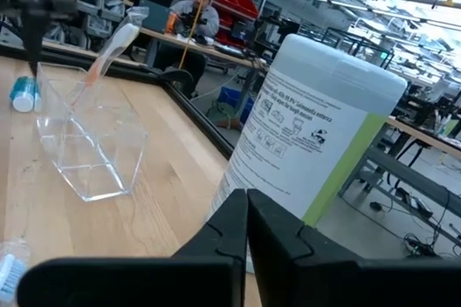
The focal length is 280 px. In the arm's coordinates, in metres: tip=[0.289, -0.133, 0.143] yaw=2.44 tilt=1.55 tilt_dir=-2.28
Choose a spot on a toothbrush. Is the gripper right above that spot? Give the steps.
Toothbrush: pixel (0, 289)
Spot straight below the gripper: below the picture
Error right in the picture ≈ -0.110 m
Error up in the picture ≈ 0.038 m
Picture right, in the arm's axes = (cos(yaw), sin(yaw)) = (cos(2.44), sin(2.44)) = (-0.764, 0.645)
Picture up, in the arm's axes = (-sin(yaw), cos(yaw)) = (-0.645, -0.764)
Move = error right · picture right + error up · picture up = -0.110 · (-0.764, 0.645) + 0.038 · (-0.645, -0.764) = (0.060, -0.100) m
Target = tip + move = (0.289, -0.133) + (0.060, -0.100) = (0.349, -0.233) m
Distance to move = √(0.060² + (-0.100)²) = 0.117 m
Lined up (within 0.02 m)? 0.117 ≥ 0.02, so no
